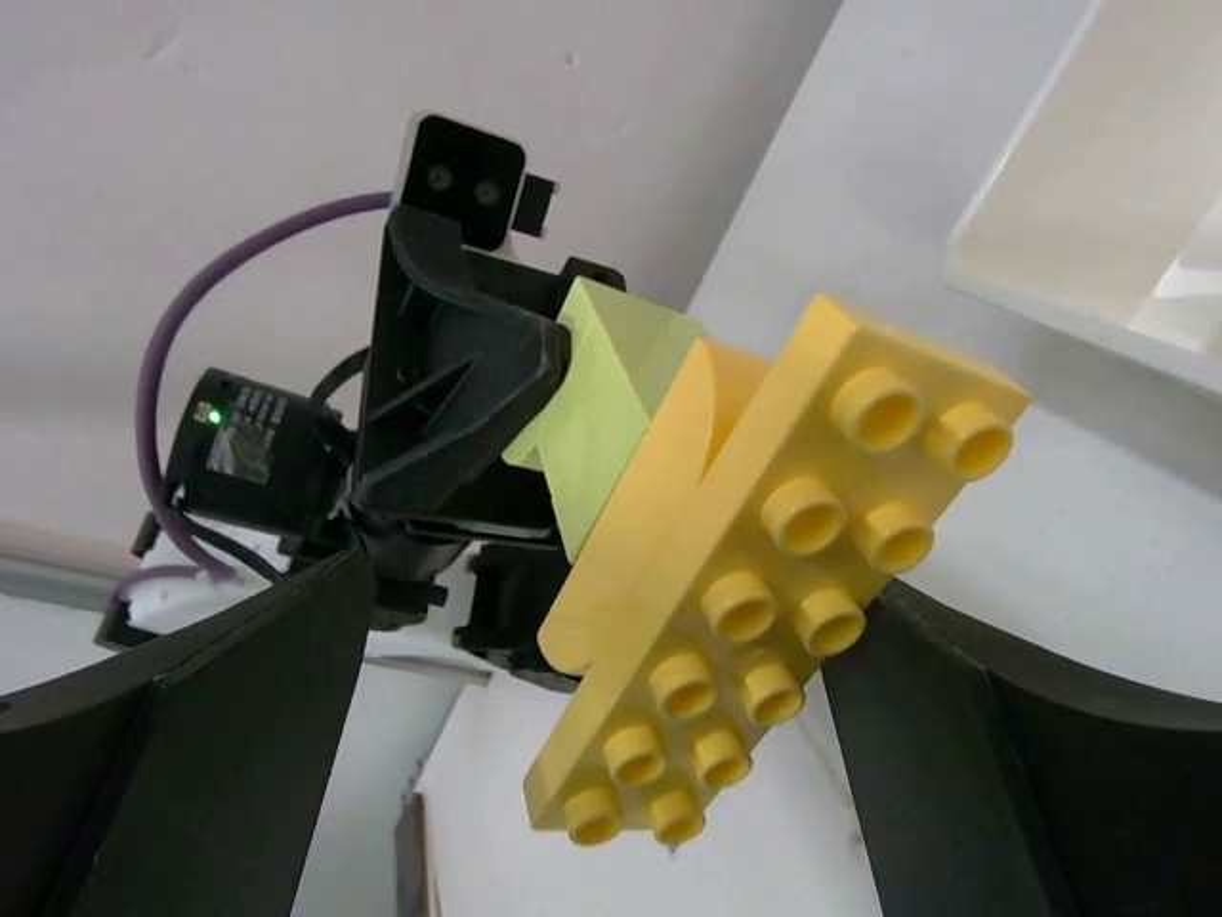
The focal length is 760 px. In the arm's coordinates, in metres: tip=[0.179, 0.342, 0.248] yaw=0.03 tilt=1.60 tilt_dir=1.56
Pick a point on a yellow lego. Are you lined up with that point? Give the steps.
Yellow lego: pixel (808, 469)
Going straight down, the gripper lands at: (1216, 769)
Error right in the image ≈ 0.064 m (measured parallel to the ground, though from here the point appears left of the landing spot)
Error up in the image ≈ -0.029 m (measured parallel to the ground, though from here the point appears above the landing spot)
Image right, in the arm's axes = (cos(yaw), sin(yaw)) = (cos(0.03), sin(0.03)) = (1.000, 0.030)
Image up, in the arm's axes = (-sin(yaw), cos(yaw)) = (-0.030, 1.000)
Move = error right × image right + error up × image up = 0.064 × (1.000, 0.030) + (-0.029) × (-0.030, 1.000) = (0.065, -0.027) m
New position = tip + move = (0.179, 0.342) + (0.065, -0.027) = (0.244, 0.315) m
Length of the move = √(0.065² + (-0.027)²) = 0.070 m
Lined up (within 0.02 m)? 0.070 ≥ 0.02, so no
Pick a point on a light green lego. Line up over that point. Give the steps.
Light green lego: pixel (631, 342)
Going straight down, the gripper lands at: (1216, 769)
Error right in the image ≈ 0.032 m (measured parallel to the ground, though from here the point appears left of the landing spot)
Error up in the image ≈ 0.027 m
Image right, in the arm's axes = (cos(yaw), sin(yaw)) = (cos(0.03), sin(0.03)) = (1.000, 0.030)
Image up, in the arm's axes = (-sin(yaw), cos(yaw)) = (-0.030, 1.000)
Move = error right × image right + error up × image up = 0.032 × (1.000, 0.030) + 0.027 × (-0.030, 1.000) = (0.031, 0.028) m
New position = tip + move = (0.179, 0.342) + (0.031, 0.028) = (0.210, 0.370) m
Length of the move = √(0.031² + 0.028²) = 0.042 m
Lined up already (within 0.02 m)? 0.042 ≥ 0.02, so no
